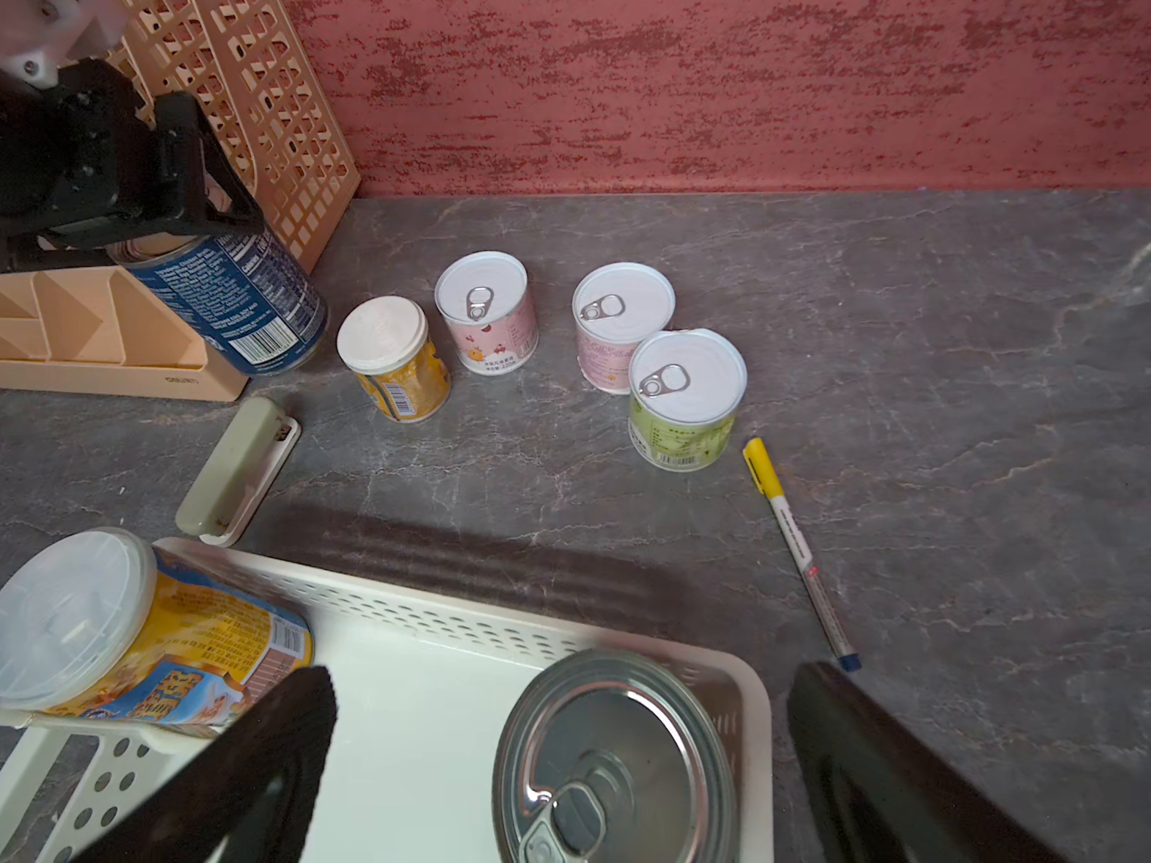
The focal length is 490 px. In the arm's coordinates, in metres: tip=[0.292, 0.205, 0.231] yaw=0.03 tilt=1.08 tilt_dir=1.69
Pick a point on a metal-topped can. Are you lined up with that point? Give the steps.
Metal-topped can: pixel (612, 761)
Where the gripper would land, going straight down: (600, 740)
Gap right in the picture: about 0.004 m
Gap up in the picture: about -0.006 m
Picture right, in the arm's axes = (cos(yaw), sin(yaw)) = (cos(0.03), sin(0.03)) = (1.000, 0.030)
Picture up, in the arm's axes = (-sin(yaw), cos(yaw)) = (-0.030, 1.000)
Move = gap right * picture right + gap up * picture up = 0.004 * (1.000, 0.030) + (-0.006) * (-0.030, 1.000) = (0.004, -0.006) m
Target = tip + move = (0.292, 0.205) + (0.004, -0.006) = (0.296, 0.199) m
Length of the move = sqrt(0.004^2 + (-0.006)^2) = 0.007 m
Lined up (within 0.02 m)? 0.007 < 0.02, so yes
